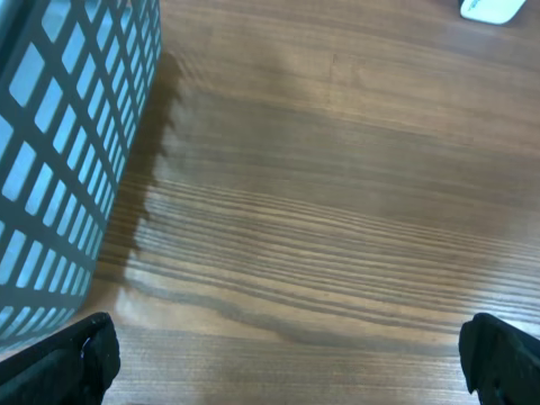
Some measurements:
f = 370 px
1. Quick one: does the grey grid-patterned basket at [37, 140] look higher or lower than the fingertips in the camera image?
higher
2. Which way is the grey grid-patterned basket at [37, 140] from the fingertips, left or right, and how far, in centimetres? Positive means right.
-13.1
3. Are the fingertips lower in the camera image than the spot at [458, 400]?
no
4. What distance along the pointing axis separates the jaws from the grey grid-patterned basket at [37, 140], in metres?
0.109
